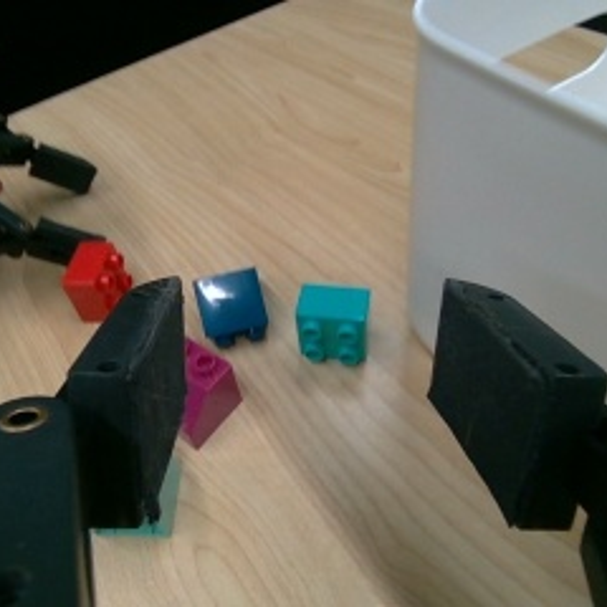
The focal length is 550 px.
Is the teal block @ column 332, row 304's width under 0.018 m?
no

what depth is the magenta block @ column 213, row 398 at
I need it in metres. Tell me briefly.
Roughly 0.234 m.

